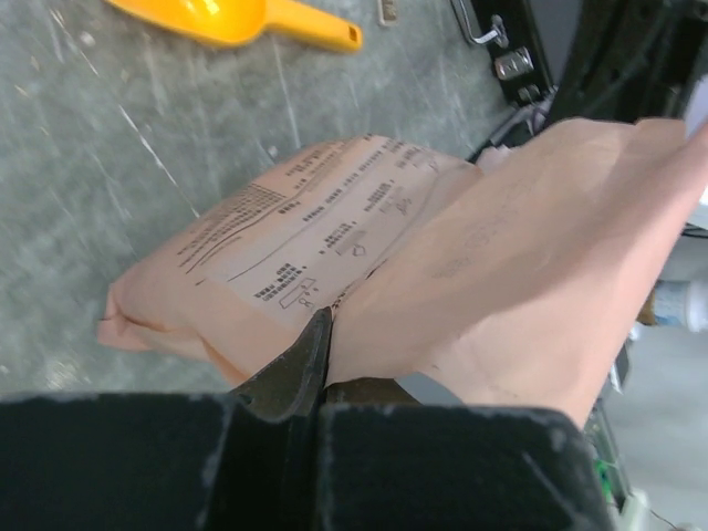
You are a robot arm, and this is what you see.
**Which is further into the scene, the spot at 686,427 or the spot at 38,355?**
spot at 686,427

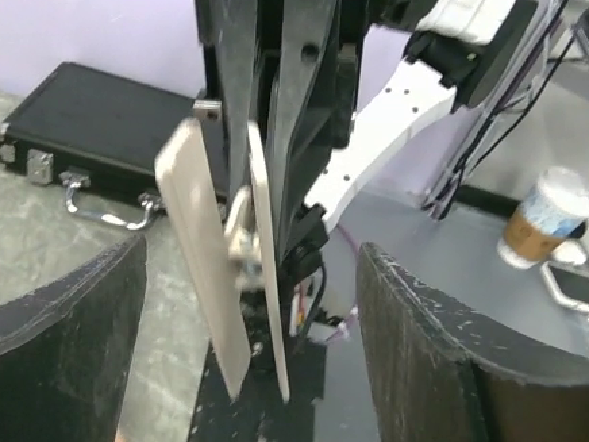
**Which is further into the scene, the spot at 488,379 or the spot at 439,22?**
spot at 439,22

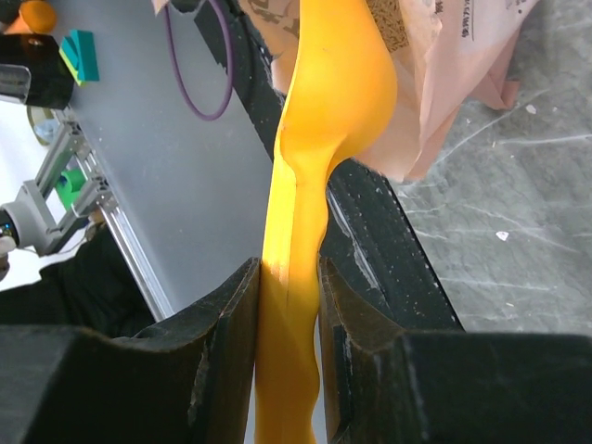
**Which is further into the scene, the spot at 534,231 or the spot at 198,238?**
spot at 198,238

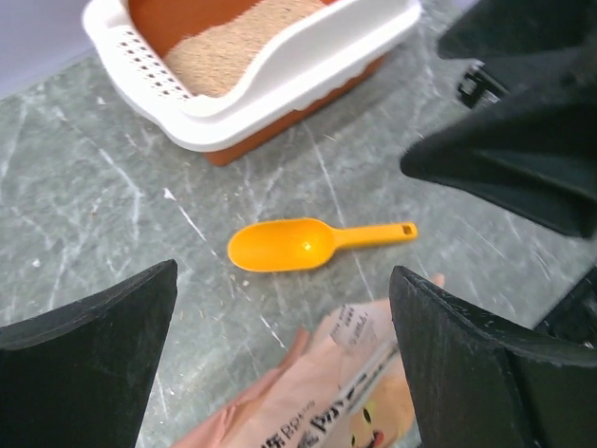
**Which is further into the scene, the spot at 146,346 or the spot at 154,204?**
spot at 154,204

